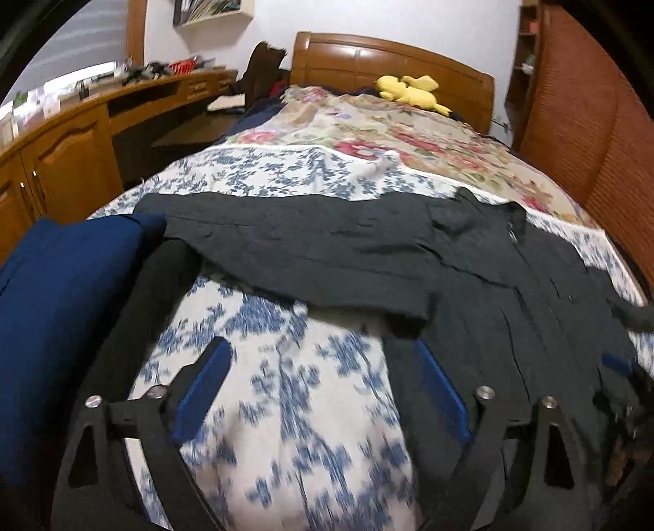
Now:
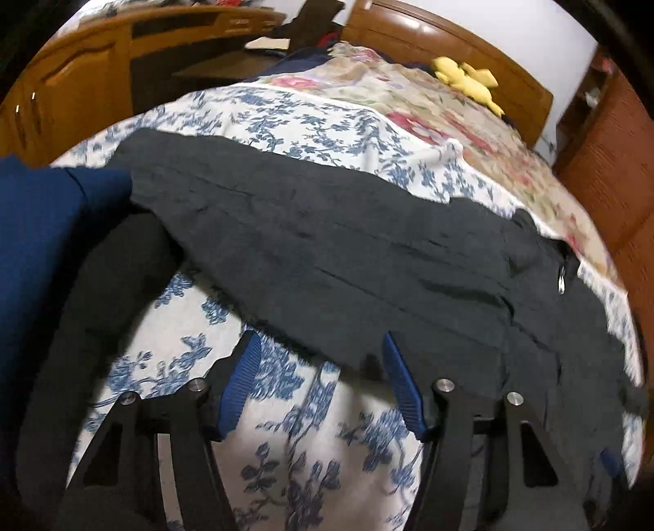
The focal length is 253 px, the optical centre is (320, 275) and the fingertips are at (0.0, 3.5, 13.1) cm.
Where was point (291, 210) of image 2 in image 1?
[264, 227]
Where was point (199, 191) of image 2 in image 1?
[204, 226]
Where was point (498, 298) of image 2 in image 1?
[420, 247]
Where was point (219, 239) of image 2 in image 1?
[222, 248]
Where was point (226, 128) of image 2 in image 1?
[211, 185]
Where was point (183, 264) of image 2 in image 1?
[203, 263]
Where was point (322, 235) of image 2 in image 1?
[287, 236]
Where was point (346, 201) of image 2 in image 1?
[301, 215]
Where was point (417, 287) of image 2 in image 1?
[357, 253]
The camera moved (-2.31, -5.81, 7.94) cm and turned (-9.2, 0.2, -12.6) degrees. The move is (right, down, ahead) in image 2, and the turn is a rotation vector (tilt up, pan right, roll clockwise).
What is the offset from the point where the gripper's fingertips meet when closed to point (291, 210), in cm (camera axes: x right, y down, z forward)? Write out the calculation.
Match in image 1: (264, 227)
Lens distortion: small
With the camera's turn undone = (264, 227) rotated by (9.2, -0.2, 12.6) degrees = (277, 171)
Parallax in y = 171 - 210 = -39 px
Pixels from centre = 171 - 275 = -104 px
Depth = (focal length * move down - pixels from centre * move ahead) / parallax = (253 * (-5.81) - (-104) * 7.94) / (-39) = (-1469.93 - (-825.76)) / (-39) = -644.17 / (-39) = 16.5 cm
Right of the camera = (x - centre x) * depth / focal length = (291 - 320) * 16.5 / 253 = -1.9 cm
Down from the camera = (y - centre y) * depth / focal length = (210 - 275) * 16.5 / 253 = -4.2 cm
From the fingertips = (right, down, depth) - fingertips = (-1.9, -4.2, 16.5) - (0.0, 3.5, 13.1) = (-1.9, -7.7, 3.4) cm
Between the fingers? no
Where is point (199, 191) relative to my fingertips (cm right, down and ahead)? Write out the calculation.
Match in image 1: (204, 226)
Lens distortion: significant, but it mostly cancels in the depth
With the camera's turn undone = (204, 226) rotated by (9.2, -0.2, 12.6) degrees = (215, 156)
Parallax in y = 156 - 191 = -35 px
Pixels from centre = 156 - 275 = -119 px
Depth = (focal length * move down - pixels from centre * move ahead) / parallax = (253 * (-5.81) - (-119) * 7.94) / (-35) = (-1469.93 - (-944.86)) / (-35) = -525.07 / (-35) = 15.0 cm
Right of the camera: about -8.2 cm
Down from the camera: about -5.7 cm
From the fingertips = (right, down, depth) - fingertips = (-8.2, -5.7, 15.0) - (0.0, 3.5, 13.1) = (-8.2, -9.2, 1.9) cm
Between the fingers? no
